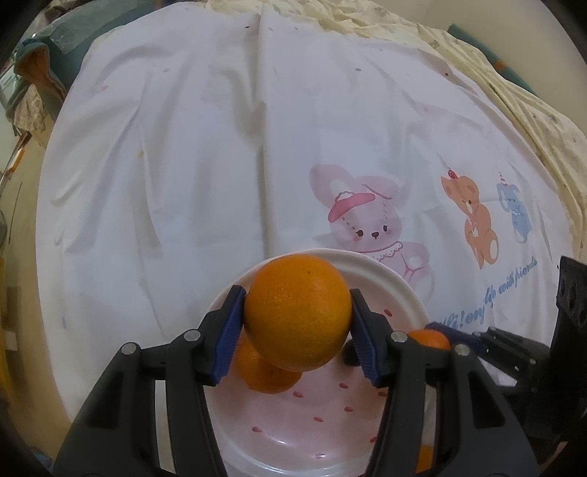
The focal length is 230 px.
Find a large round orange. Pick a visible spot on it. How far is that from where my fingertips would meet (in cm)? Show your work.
Where the fingertips would meet: at (294, 294), depth ≈ 13.1 cm
Large round orange: at (297, 312), depth ≈ 8.8 cm
Forward = object depth − fingertip depth = 8.8 − 13.1 = -4.3 cm
Right of the fingertips ≈ 0.1 cm
Down from the fingertips ≈ -0.4 cm
Distance = √(forward² + right² + down²) = √((-4.3)² + 0.1² + (-0.4)²) = 4.3 cm
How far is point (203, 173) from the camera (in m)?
0.186
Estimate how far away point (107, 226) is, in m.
0.144
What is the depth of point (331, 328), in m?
0.089
